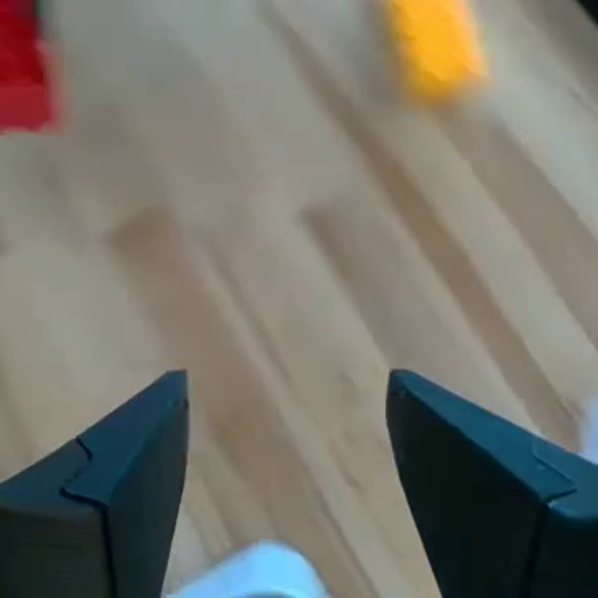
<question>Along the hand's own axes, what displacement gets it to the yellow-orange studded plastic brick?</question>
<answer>0.082 m to the right, 0.089 m up and 0.192 m forward.</answer>
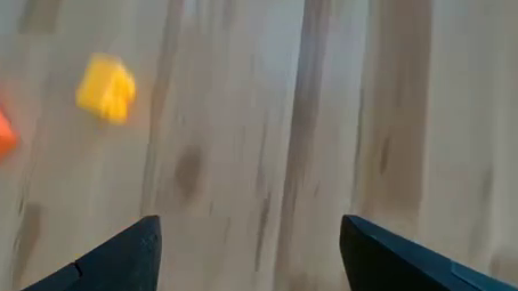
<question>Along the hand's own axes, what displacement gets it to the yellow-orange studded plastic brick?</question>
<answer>0.082 m to the left, 0.020 m up and 0.139 m forward.</answer>
